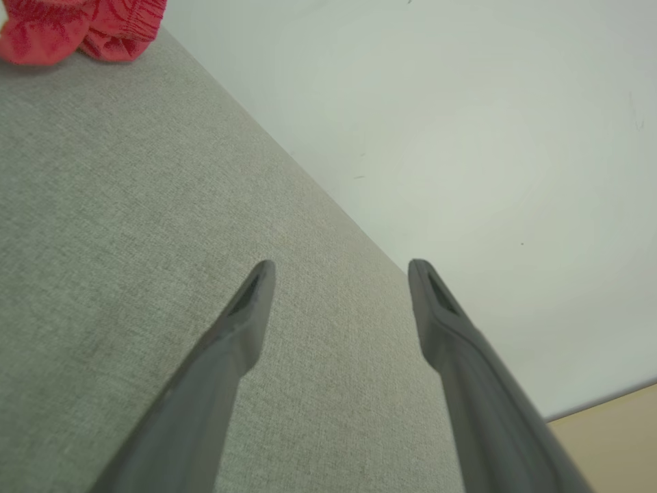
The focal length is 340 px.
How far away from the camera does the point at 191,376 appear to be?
68 mm

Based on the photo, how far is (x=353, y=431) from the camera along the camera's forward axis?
222 millimetres

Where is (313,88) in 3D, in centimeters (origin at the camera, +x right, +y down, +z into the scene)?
(-2.4, -26.4, 55.7)

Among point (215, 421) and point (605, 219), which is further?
point (605, 219)

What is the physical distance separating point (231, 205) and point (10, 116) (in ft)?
0.397

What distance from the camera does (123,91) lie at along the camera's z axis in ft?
0.701

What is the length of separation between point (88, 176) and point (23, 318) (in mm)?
74

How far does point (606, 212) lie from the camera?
2.304ft

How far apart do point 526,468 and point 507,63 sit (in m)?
0.643

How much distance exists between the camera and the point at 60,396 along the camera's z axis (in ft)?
0.393

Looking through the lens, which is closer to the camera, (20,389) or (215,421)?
(215,421)

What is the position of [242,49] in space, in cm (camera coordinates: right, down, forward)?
(-13.5, -31.0, 52.3)

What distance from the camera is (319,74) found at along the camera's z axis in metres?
0.544

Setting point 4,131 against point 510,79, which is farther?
point 510,79

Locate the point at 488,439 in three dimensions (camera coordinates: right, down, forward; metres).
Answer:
(0.027, 0.033, 0.057)

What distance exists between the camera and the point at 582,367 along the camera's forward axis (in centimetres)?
103.4

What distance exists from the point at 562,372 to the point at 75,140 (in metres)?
1.312

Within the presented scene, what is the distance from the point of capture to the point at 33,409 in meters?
0.113

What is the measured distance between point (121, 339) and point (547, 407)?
142.5 cm

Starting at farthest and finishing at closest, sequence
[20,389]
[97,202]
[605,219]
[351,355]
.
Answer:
[605,219] > [351,355] > [97,202] > [20,389]

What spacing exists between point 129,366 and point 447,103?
0.596m

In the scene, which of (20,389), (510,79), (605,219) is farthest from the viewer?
(605,219)

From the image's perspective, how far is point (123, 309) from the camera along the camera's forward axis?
5.83 inches
